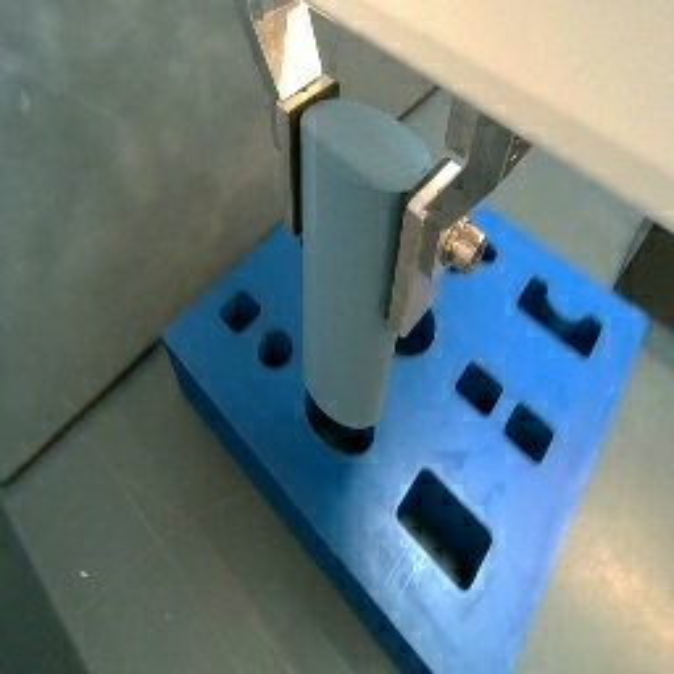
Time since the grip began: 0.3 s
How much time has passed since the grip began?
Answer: 0.3 s have passed since the grip began.
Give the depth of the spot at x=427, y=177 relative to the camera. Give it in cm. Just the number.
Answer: 11.4
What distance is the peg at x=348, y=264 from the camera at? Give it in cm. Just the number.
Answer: 13.0
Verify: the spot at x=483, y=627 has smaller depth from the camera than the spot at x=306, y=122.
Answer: No.
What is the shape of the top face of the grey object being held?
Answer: Its top face is oval.
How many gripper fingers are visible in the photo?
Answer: Two gripper fingers are visible.
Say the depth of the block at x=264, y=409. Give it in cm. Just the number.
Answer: 23.5
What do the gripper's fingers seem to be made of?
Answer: They seem to be made of metal.
